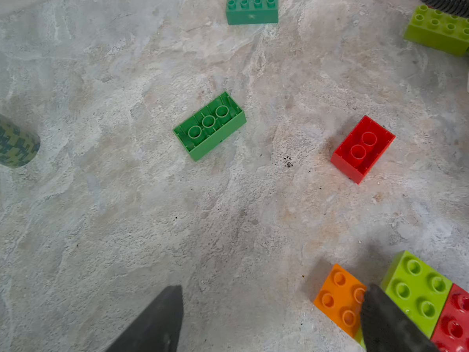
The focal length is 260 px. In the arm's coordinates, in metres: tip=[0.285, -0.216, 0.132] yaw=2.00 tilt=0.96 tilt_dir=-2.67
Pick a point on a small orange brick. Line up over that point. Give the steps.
Small orange brick: at (340, 299)
Where the gripper would land: (283, 293)
Error right in the image: about 0.040 m
Error up in the image: about -0.003 m
Image right, in the arm's axes = (cos(yaw), sin(yaw)) = (cos(2.00), sin(2.00)) = (-0.416, 0.909)
Image up, in the arm's axes = (-sin(yaw), cos(yaw)) = (-0.909, -0.416)
Move = error right * image right + error up * image up = 0.040 * (-0.416, 0.909) + (-0.003) * (-0.909, -0.416) = (-0.014, 0.038) m
Target = tip + move = (0.285, -0.216) + (-0.014, 0.038) = (0.271, -0.178) m
Length of the move = sqrt((-0.014)^2 + 0.038^2) = 0.040 m
Lined up to begin with (within 0.02 m)? 0.040 >= 0.02, so no
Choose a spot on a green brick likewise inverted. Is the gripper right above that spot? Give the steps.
Green brick likewise inverted: at (209, 125)
Where the gripper would land: (283, 293)
Error right in the image: about -0.069 m
Error up in the image: about 0.135 m
Image right, in the arm's axes = (cos(yaw), sin(yaw)) = (cos(2.00), sin(2.00)) = (-0.416, 0.909)
Image up, in the arm's axes = (-sin(yaw), cos(yaw)) = (-0.909, -0.416)
Move = error right * image right + error up * image up = -0.069 * (-0.416, 0.909) + 0.135 * (-0.909, -0.416) = (-0.094, -0.119) m
Target = tip + move = (0.285, -0.216) + (-0.094, -0.119) = (0.191, -0.335) m
Length of the move = sqrt((-0.094)^2 + (-0.119)^2) = 0.152 m
Lined up (within 0.02 m)? 0.152 >= 0.02, so no
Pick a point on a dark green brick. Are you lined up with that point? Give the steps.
Dark green brick: at (252, 6)
Where the gripper would land: (283, 293)
Error right in the image: about -0.028 m
Error up in the image: about 0.281 m
Image right, in the arm's axes = (cos(yaw), sin(yaw)) = (cos(2.00), sin(2.00)) = (-0.416, 0.909)
Image up, in the arm's axes = (-sin(yaw), cos(yaw)) = (-0.909, -0.416)
Move = error right * image right + error up * image up = -0.028 * (-0.416, 0.909) + 0.281 * (-0.909, -0.416) = (-0.244, -0.142) m
Target = tip + move = (0.285, -0.216) + (-0.244, -0.142) = (0.041, -0.358) m
Length of the move = sqrt((-0.244)^2 + (-0.142)^2) = 0.282 m
Lined up (within 0.02 m)? 0.282 >= 0.02, so no
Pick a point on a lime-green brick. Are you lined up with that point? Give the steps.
Lime-green brick: at (417, 288)
Where the gripper would land: (283, 293)
Error right in the image: about 0.086 m
Error up in the image: about 0.003 m
Image right, in the arm's axes = (cos(yaw), sin(yaw)) = (cos(2.00), sin(2.00)) = (-0.416, 0.909)
Image up, in the arm's axes = (-sin(yaw), cos(yaw)) = (-0.909, -0.416)
Move = error right * image right + error up * image up = 0.086 * (-0.416, 0.909) + 0.003 * (-0.909, -0.416) = (-0.039, 0.077) m
Target = tip + move = (0.285, -0.216) + (-0.039, 0.077) = (0.246, -0.139) m
Length of the move = sqrt((-0.039)^2 + 0.077^2) = 0.086 m
Lined up (within 0.02 m)? 0.086 >= 0.02, so no
